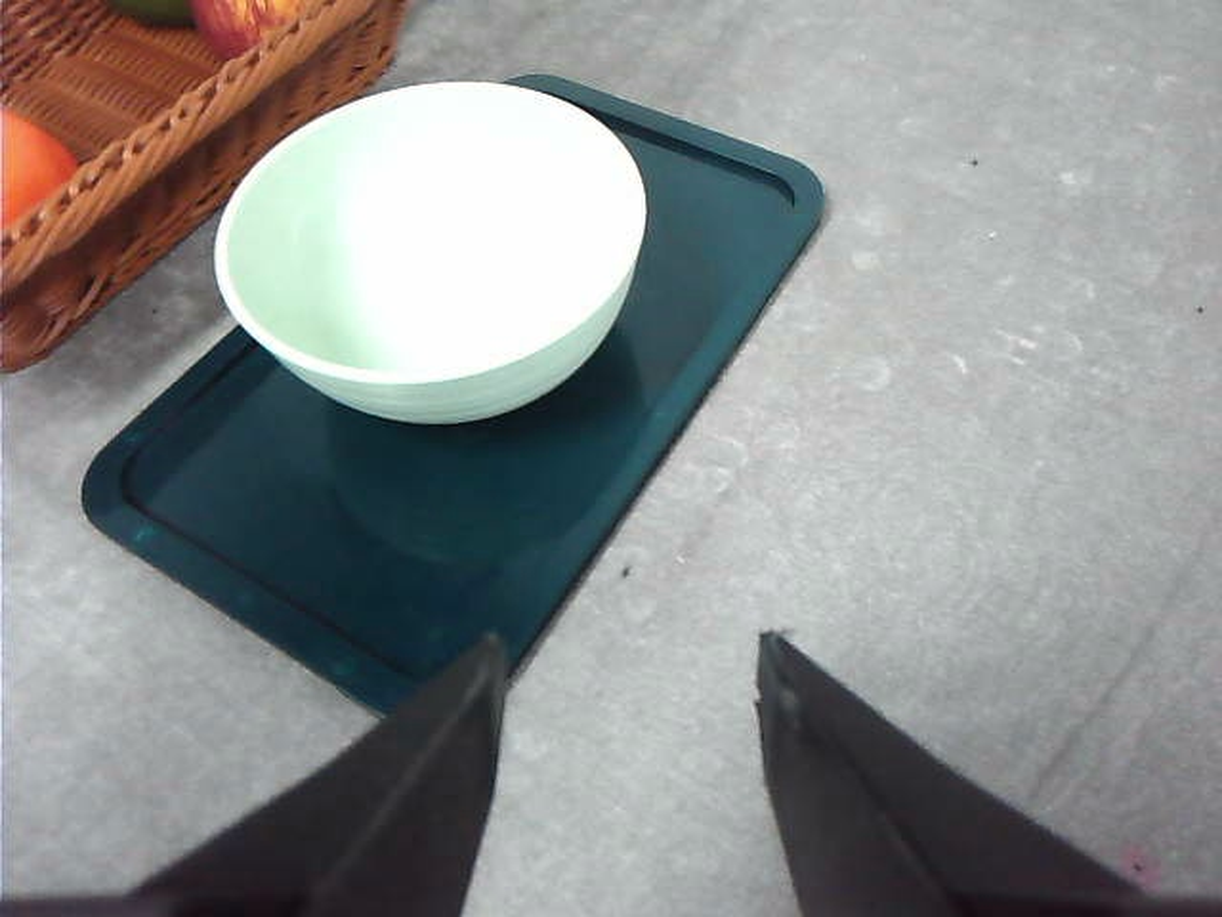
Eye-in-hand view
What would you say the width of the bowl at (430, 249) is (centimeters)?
roughly 12.5 cm
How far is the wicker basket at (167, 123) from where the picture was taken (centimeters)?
roughly 29.7 cm
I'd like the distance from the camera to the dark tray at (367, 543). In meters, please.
roughly 0.276 m
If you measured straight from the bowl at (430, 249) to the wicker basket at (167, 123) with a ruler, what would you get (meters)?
roughly 0.096 m
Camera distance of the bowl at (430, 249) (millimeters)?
roughly 320 mm
